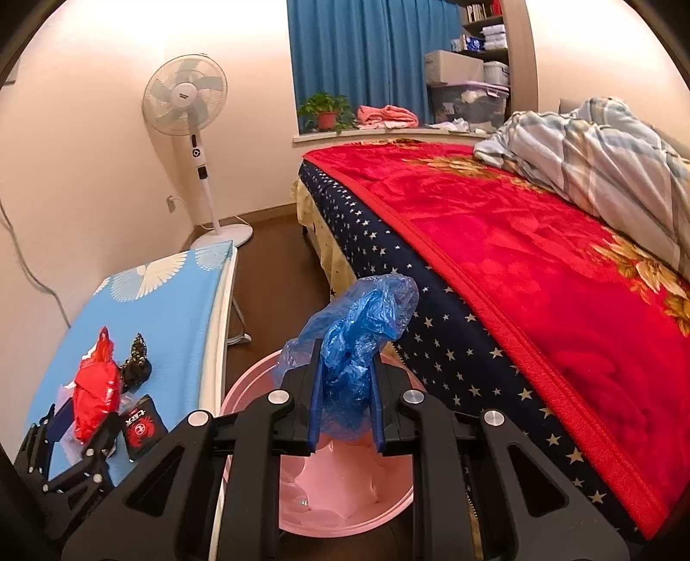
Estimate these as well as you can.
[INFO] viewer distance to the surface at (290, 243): 1375 millimeters
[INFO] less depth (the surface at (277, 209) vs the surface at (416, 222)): the surface at (416, 222)
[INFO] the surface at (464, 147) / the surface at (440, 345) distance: 1122 millimeters
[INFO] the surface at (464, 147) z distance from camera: 999 millimeters
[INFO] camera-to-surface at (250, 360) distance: 756 millimeters
